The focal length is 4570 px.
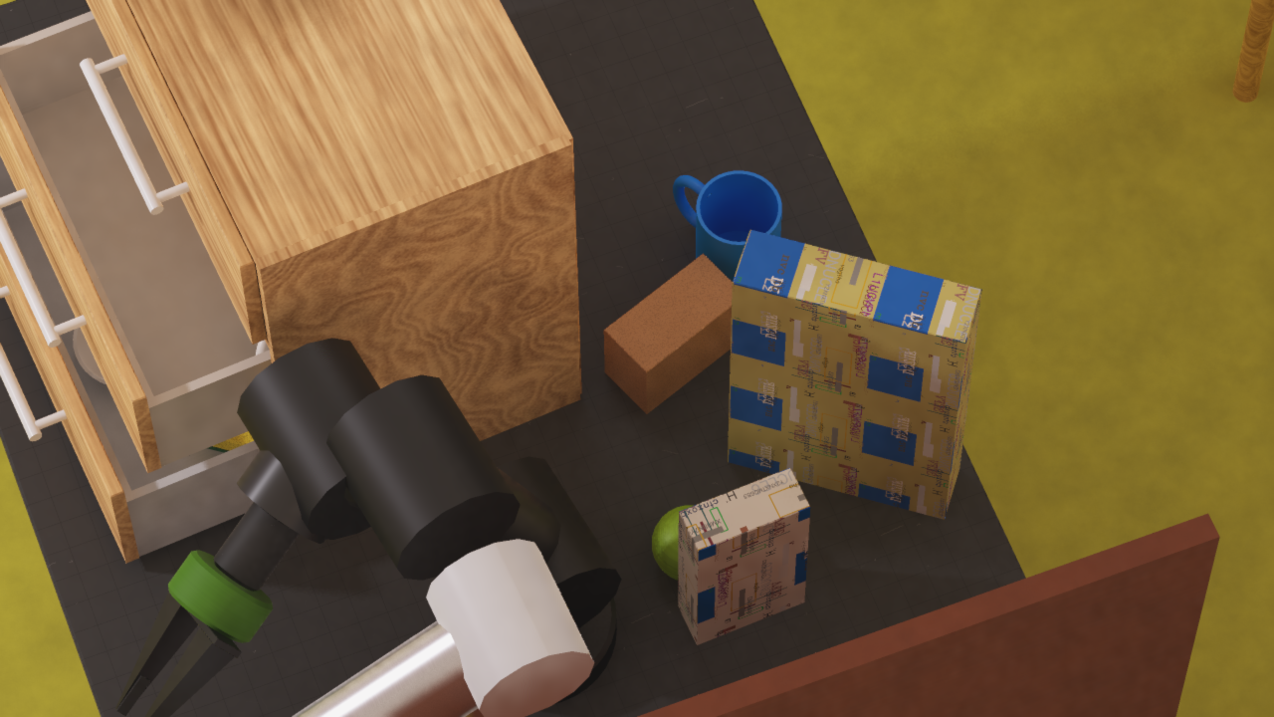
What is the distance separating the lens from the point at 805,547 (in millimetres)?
3700

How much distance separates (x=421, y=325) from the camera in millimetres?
3650

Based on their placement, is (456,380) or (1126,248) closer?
(456,380)

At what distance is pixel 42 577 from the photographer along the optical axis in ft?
15.597

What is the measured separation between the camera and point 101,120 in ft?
12.613

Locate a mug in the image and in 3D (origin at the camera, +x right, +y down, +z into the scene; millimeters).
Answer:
(729, 214), at (79, -124, 3932)

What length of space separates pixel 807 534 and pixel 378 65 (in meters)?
0.517

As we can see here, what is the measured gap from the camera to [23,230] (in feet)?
12.968

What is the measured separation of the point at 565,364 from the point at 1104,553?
709 millimetres

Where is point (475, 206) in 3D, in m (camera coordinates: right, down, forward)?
(-0.125, -0.117, 3.529)

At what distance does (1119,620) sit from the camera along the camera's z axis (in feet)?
10.875

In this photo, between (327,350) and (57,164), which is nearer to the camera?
(327,350)

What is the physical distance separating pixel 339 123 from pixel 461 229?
125mm

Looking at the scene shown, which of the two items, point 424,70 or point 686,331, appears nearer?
point 424,70

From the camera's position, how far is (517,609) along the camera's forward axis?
3.275 m

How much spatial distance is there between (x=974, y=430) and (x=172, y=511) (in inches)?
51.02

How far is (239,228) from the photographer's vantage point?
11.441ft

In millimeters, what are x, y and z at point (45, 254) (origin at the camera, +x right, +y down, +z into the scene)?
(-511, -90, 3941)
